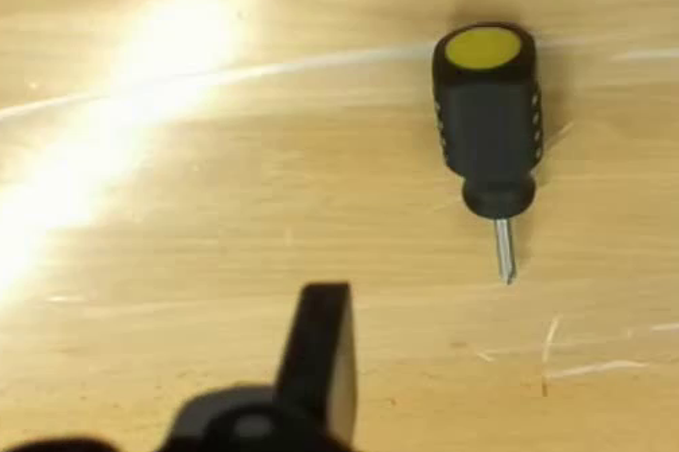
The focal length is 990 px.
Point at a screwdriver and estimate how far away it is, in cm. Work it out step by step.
Pixel: (488, 121)
Edges: (443, 157), (544, 147)
Size in the image = √((544 − 443)² + (157 − 147)²) = 101 px
True size ≈ 2.9 cm
Depth = focal length × true size ÷ size in the image = 990 × 2.9 ÷ 101 = 28.4 cm
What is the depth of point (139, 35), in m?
0.300
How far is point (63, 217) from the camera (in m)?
0.352
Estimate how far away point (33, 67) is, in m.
0.312
